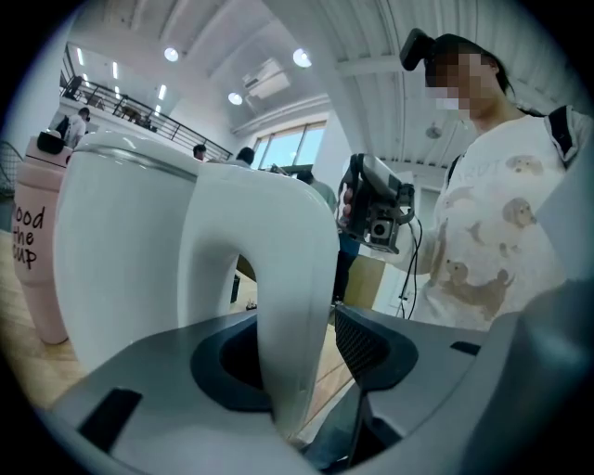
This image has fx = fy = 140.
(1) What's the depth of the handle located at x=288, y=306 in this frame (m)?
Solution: approx. 0.05 m
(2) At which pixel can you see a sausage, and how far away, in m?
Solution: not in view
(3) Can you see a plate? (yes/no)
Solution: no
